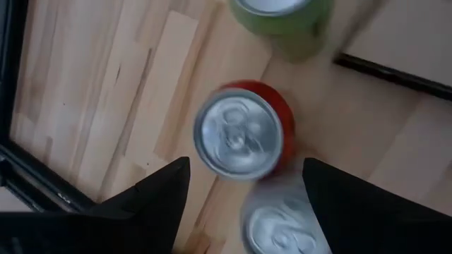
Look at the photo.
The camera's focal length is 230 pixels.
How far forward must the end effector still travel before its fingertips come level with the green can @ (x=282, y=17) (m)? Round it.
0.04 m.

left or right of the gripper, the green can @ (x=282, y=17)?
Right.

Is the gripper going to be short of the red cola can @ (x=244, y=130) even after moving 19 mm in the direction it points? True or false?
True.

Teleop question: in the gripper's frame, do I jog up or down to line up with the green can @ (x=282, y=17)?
Up.

